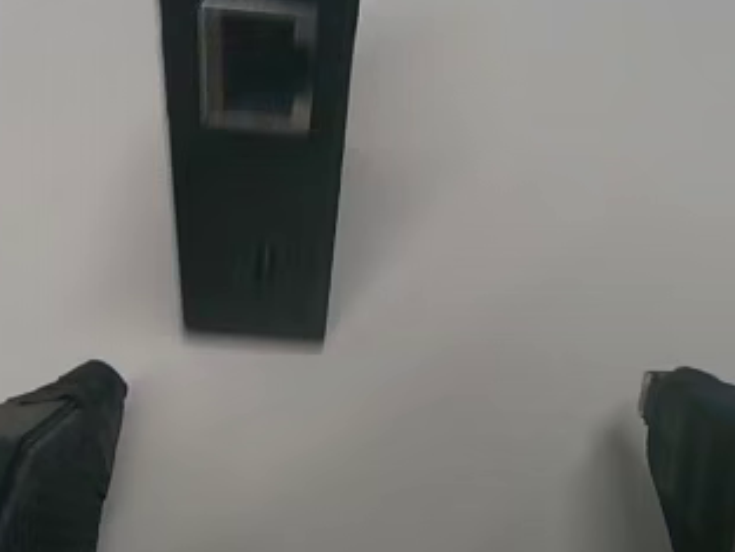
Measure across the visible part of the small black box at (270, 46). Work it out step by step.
Actual size ≈ 1.9 cm
Endpoints: (162, 37), (351, 54)
Size in pixels = √((351 − 162)² + (54 − 37)²) = 190 px
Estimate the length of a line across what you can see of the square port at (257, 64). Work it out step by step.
Actual size ≈ 1.1 cm
Endpoints: (200, 61), (312, 67)
Size in pixels = √((312 − 200)² + (67 − 61)²) = 112 px
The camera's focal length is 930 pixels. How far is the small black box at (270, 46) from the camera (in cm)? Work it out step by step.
Distance = focal length × actual size ÷ size in pixels = 930 × 1.9 ÷ 190 = 9.3 cm
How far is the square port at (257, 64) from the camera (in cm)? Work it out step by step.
Distance = focal length × actual size ÷ size in pixels = 930 × 1.1 ÷ 112 = 9.1 cm
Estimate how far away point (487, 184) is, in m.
0.14
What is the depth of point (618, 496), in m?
0.11
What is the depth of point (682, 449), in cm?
9.3
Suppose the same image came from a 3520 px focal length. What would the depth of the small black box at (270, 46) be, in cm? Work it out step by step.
Distance = focal length × actual size ÷ size in pixels = 3520 × 1.9 ÷ 190 = 35.2 cm
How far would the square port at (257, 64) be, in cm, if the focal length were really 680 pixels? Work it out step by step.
Distance = focal length × actual size ÷ size in pixels = 680 × 1.1 ÷ 112 = 6.7 cm
